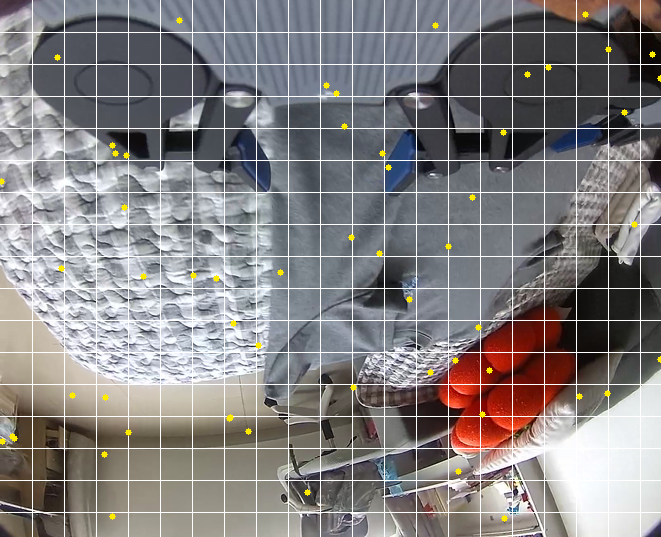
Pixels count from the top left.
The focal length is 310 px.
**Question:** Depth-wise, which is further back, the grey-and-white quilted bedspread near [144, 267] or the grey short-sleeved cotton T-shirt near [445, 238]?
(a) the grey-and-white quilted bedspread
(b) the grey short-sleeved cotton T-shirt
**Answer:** b

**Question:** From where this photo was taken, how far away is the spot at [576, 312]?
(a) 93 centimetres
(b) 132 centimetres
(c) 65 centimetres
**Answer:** c

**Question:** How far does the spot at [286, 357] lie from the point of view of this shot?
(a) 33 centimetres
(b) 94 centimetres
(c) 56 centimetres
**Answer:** a

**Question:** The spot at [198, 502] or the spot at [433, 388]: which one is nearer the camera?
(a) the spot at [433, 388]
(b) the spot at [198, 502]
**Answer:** a

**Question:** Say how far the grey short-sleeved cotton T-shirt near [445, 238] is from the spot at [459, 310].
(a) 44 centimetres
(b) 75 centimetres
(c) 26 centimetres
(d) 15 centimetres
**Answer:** d

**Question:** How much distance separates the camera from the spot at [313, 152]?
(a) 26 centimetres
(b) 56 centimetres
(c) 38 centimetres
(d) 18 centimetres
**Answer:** d

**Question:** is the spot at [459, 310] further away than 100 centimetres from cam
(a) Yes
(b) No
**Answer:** b

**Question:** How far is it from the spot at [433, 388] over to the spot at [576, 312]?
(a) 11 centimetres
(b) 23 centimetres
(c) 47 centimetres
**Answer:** c

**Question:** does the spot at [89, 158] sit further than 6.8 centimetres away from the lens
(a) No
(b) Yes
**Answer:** b

